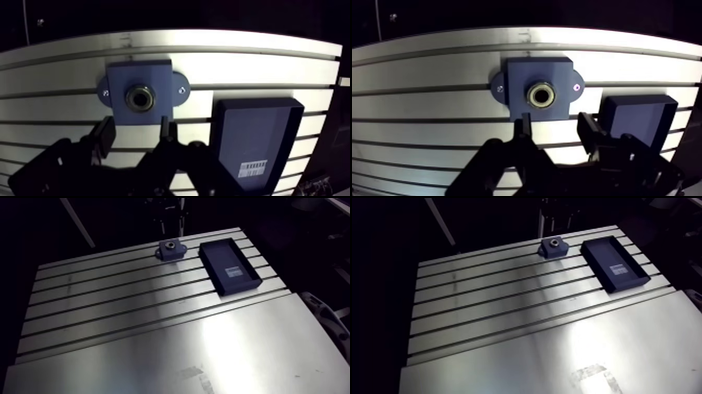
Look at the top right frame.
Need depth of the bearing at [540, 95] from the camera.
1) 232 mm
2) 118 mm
1
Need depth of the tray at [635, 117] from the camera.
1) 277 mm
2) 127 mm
1
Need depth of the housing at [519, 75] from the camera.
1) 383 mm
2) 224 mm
2
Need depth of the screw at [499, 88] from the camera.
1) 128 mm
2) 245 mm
2
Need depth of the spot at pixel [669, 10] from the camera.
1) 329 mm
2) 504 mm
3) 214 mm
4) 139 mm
3
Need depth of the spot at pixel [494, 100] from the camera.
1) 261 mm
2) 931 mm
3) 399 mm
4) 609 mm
1
